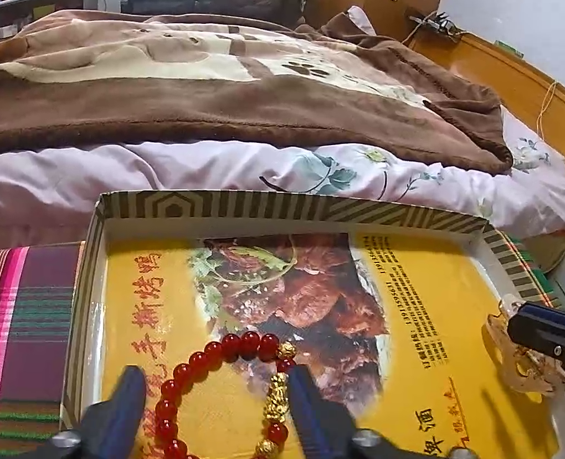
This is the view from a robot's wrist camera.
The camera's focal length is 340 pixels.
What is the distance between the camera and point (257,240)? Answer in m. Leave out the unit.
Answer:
0.225
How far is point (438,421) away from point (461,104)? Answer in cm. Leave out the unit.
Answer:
114.8
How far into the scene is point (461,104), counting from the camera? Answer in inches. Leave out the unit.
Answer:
39.7
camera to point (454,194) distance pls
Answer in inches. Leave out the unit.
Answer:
20.9
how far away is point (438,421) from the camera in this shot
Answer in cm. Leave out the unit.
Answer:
15.5
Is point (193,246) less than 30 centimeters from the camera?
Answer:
Yes
